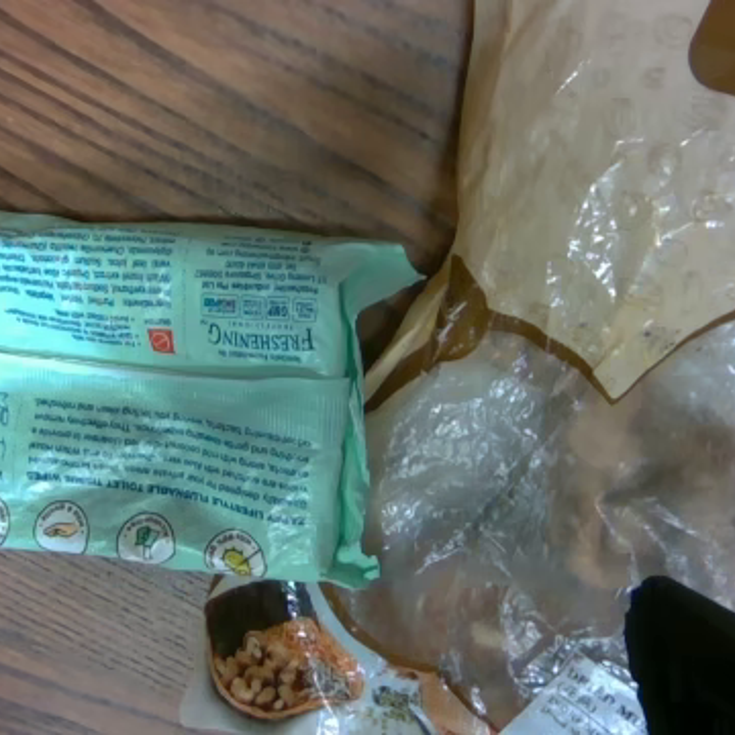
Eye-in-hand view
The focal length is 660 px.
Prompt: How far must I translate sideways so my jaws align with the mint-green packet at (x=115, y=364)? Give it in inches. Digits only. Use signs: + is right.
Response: -1.5

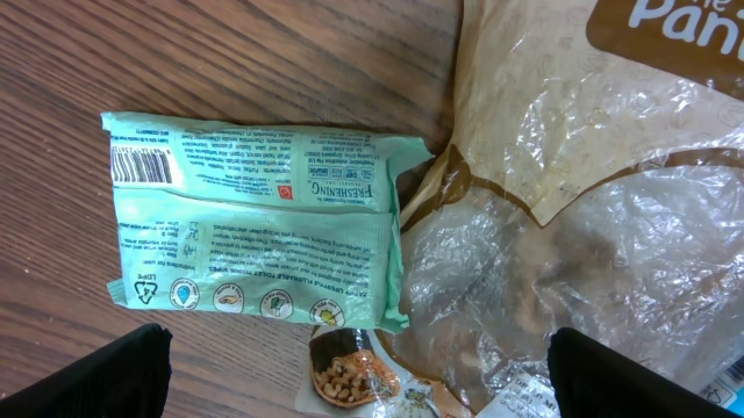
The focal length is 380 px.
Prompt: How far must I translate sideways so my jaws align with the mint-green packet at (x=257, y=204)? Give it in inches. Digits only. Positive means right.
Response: -1.6

